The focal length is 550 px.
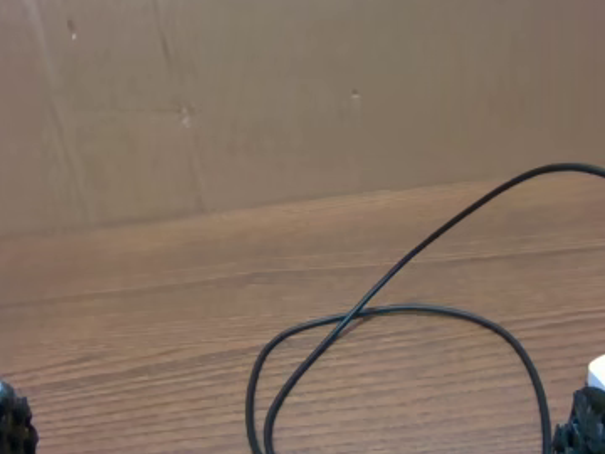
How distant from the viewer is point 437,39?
1.828 feet

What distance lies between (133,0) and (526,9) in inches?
15.85

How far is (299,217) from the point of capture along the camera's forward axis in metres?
0.602

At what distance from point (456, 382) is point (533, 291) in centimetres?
11.7

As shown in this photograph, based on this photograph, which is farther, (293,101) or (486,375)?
(293,101)

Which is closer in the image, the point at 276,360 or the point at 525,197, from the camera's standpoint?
the point at 276,360

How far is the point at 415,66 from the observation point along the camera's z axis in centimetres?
57.1

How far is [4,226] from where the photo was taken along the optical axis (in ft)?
2.266

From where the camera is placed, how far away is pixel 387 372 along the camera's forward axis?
0.369 meters

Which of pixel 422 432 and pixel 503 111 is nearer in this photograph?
pixel 422 432

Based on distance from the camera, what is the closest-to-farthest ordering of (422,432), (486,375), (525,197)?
(422,432) → (486,375) → (525,197)

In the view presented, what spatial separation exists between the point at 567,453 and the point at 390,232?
444 mm

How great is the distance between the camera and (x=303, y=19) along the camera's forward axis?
1.829 ft

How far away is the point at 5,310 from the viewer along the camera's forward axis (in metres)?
0.524

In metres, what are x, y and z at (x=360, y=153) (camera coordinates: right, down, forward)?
(0.066, -0.083, 0.618)

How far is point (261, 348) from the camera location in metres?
0.412

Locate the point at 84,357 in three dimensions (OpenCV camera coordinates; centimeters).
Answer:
(-17.3, 10.4, 43.7)

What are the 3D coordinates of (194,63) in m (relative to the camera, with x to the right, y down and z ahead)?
(-0.117, -0.178, 0.586)

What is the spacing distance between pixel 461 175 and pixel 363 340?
0.965ft

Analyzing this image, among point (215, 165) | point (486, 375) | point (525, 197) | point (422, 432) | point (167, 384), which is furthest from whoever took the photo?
point (215, 165)

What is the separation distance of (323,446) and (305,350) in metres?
0.089

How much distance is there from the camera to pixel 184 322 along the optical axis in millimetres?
458

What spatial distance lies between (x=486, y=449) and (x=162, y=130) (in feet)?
1.555
